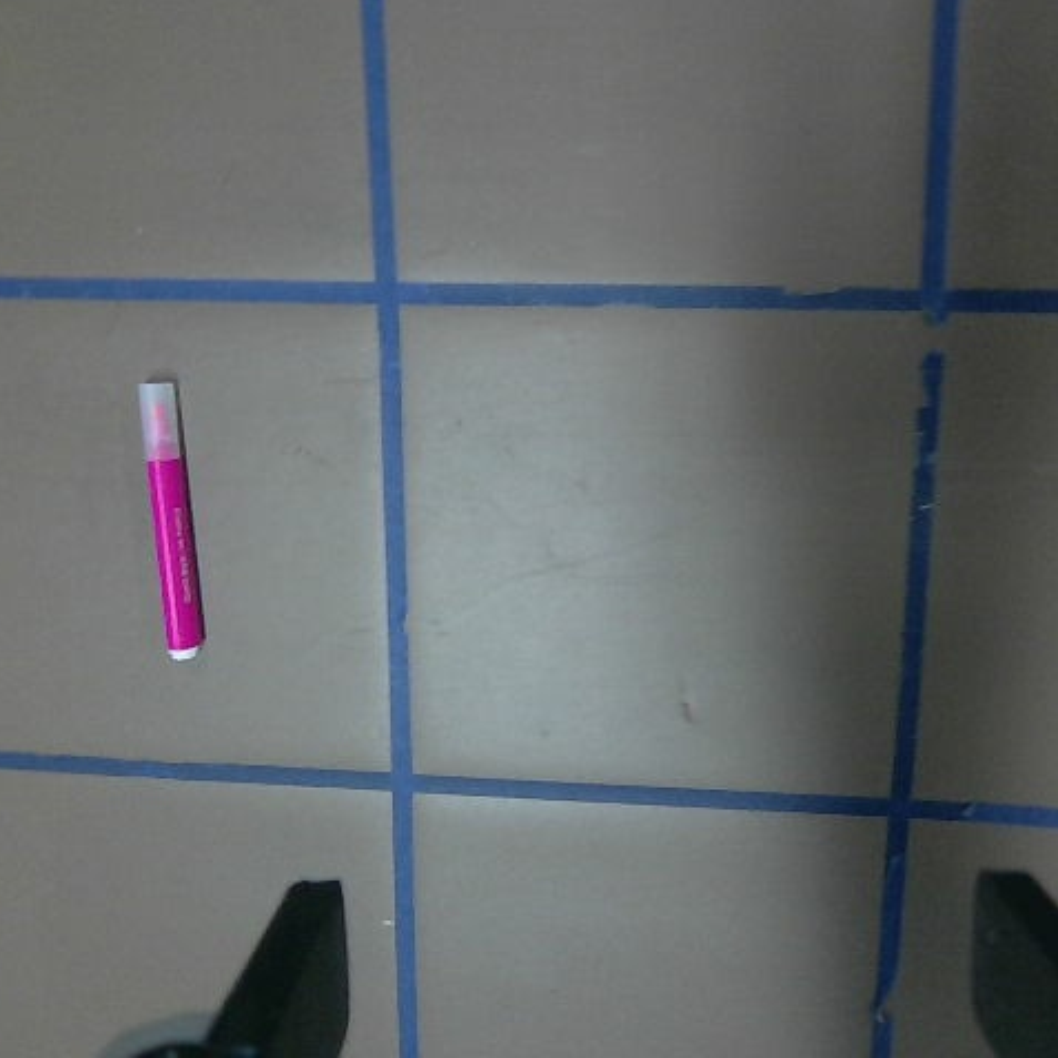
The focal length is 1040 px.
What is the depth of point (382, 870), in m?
0.53
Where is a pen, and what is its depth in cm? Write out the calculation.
Position in the image: (171, 522)
Opposite edges: (156, 379), (188, 657)
Span in pixels = √((188 - 156)² + (657 - 379)²) = 280 px
Physical span ≈ 13.2 cm
Depth = focal length × physical span / span in pixels = 1040 × 13.2 / 280 = 49.0 cm
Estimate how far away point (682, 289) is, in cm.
44.7
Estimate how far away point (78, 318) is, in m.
0.47
